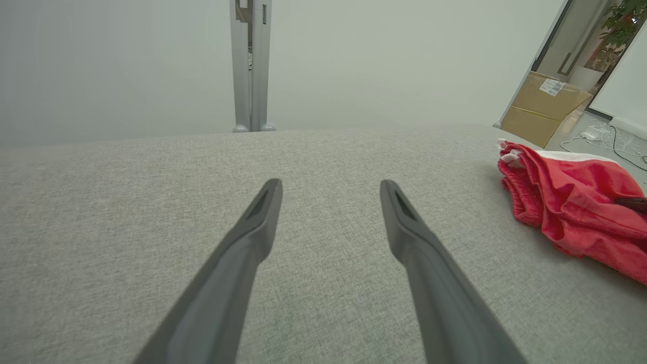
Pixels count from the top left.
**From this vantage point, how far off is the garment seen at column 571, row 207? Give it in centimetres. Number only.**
20.5

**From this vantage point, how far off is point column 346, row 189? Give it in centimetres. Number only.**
23.6

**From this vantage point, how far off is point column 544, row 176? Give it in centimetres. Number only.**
23.0

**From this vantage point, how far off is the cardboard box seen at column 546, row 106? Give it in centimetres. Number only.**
115.7

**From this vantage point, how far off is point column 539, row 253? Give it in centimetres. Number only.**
21.2

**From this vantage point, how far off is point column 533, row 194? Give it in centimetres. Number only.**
24.5

